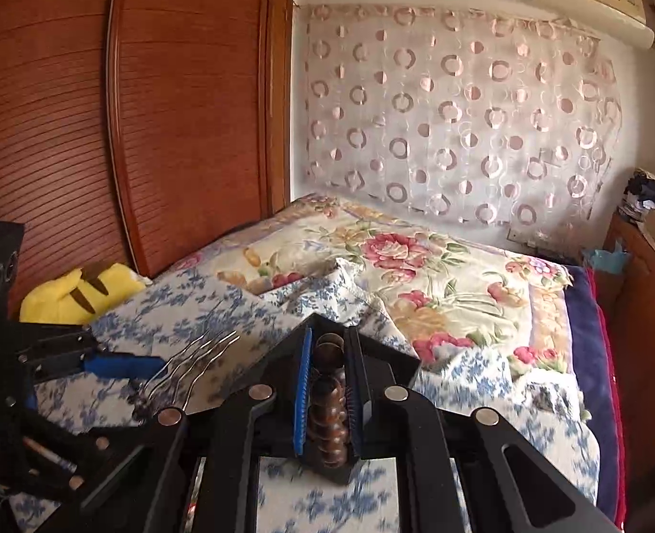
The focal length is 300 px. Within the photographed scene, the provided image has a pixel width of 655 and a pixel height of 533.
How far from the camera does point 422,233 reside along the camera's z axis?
4.149 feet

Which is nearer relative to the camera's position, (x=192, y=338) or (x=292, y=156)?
(x=192, y=338)

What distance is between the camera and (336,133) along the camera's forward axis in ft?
6.682

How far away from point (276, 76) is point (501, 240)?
6.502 ft

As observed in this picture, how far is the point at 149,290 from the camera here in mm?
430

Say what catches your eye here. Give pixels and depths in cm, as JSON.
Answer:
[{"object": "wooden wardrobe", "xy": [162, 131], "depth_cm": 80.2}, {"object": "yellow plush toy", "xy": [85, 292], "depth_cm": 52.1}]

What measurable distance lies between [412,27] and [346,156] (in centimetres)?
109.8

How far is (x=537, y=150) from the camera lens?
1.395 m

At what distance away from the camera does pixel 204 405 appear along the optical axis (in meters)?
0.267

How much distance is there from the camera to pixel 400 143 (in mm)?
1847

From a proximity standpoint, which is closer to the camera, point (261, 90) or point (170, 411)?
point (170, 411)

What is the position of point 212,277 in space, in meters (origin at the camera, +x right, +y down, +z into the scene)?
(-0.192, 0.019, 0.468)

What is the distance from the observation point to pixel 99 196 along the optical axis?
0.698 m

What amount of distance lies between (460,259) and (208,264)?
0.933 metres

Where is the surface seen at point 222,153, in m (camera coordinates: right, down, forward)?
(-0.427, -0.457, 1.081)

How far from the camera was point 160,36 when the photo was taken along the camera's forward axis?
61.9cm

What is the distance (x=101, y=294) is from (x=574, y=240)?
93.78 inches
